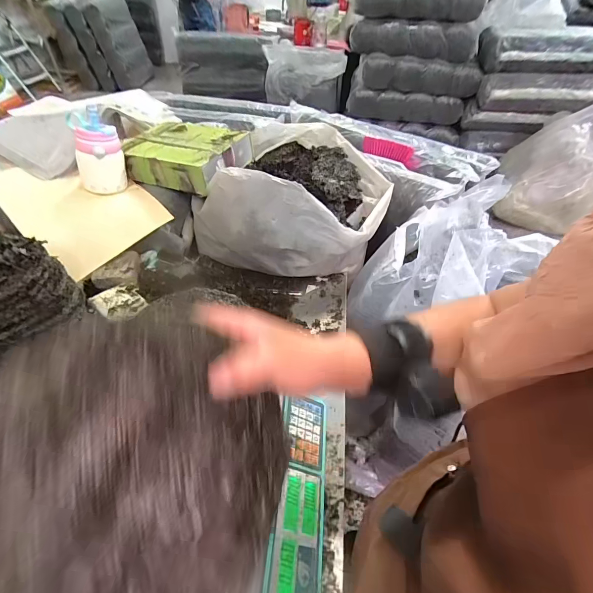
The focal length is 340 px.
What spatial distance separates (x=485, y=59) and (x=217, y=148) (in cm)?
186.9

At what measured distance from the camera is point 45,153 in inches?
42.29

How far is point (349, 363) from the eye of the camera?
0.28m

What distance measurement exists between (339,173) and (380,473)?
104.8cm

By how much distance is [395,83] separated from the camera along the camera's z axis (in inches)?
86.94

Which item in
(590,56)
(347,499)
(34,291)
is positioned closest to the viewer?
(34,291)

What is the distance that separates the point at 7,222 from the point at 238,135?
699 millimetres

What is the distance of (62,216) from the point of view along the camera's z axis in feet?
3.31

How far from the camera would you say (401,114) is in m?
2.31

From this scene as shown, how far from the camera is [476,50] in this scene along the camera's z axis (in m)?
1.95

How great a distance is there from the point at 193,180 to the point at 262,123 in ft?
2.30

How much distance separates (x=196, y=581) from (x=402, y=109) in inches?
103.51

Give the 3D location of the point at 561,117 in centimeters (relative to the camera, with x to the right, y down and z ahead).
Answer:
(158.6, -107.1, 202.5)

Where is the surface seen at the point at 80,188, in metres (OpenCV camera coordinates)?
(-0.639, -0.319, 1.004)

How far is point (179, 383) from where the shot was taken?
218 mm

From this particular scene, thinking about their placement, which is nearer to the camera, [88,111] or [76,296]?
[76,296]

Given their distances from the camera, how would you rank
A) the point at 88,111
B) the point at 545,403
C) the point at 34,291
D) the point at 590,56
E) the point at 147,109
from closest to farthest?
the point at 545,403
the point at 34,291
the point at 88,111
the point at 147,109
the point at 590,56

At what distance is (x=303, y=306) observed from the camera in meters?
0.90

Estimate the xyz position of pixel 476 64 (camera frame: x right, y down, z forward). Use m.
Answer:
(1.040, -1.337, 1.951)

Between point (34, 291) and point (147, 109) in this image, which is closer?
point (34, 291)

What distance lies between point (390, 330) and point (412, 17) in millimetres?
2400

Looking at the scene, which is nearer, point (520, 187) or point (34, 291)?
point (34, 291)

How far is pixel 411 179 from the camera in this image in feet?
3.64
